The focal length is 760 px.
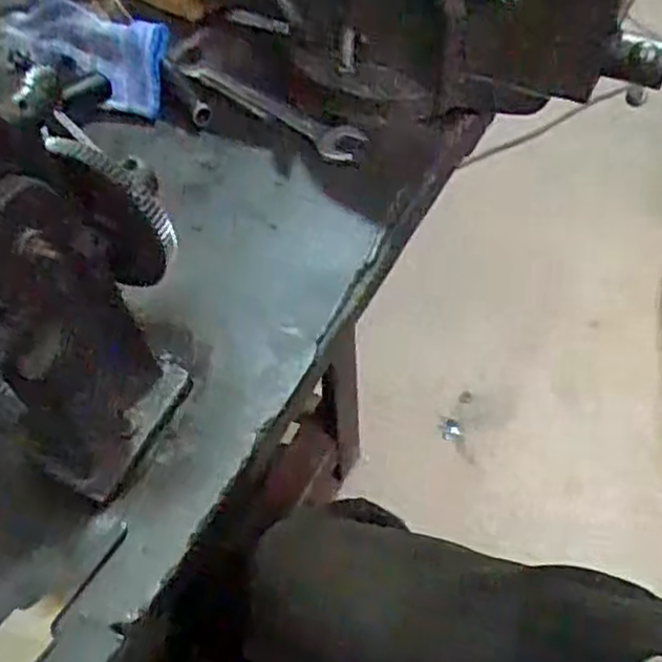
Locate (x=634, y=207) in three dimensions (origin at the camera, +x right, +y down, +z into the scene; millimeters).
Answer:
(510, -208, 1286)

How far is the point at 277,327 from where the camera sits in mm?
444

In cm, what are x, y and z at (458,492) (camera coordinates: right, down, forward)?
(17.0, 21.5, 100.9)

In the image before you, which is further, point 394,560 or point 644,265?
point 644,265

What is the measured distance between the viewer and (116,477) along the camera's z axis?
37.3cm

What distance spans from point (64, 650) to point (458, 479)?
29.71 inches

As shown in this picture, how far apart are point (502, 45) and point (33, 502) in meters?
0.398

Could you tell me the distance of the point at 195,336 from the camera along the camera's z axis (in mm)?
434

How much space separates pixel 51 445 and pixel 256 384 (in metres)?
0.108

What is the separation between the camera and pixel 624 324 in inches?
45.83

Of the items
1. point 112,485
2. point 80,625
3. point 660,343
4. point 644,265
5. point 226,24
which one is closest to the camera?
point 80,625

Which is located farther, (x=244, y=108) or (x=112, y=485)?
(x=244, y=108)

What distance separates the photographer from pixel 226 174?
1.720 feet

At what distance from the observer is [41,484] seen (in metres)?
0.366

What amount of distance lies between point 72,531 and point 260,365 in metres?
0.131

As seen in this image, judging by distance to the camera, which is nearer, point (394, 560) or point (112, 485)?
point (112, 485)

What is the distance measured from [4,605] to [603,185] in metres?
1.129

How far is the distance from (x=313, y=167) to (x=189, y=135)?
9.8 centimetres

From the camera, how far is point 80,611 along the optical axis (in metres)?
0.331

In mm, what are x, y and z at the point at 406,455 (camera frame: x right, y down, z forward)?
(101, 167, 1014)

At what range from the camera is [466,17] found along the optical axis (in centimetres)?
49.3

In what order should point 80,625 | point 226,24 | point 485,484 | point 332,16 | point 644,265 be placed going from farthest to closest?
point 644,265, point 485,484, point 226,24, point 332,16, point 80,625

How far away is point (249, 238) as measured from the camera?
488mm
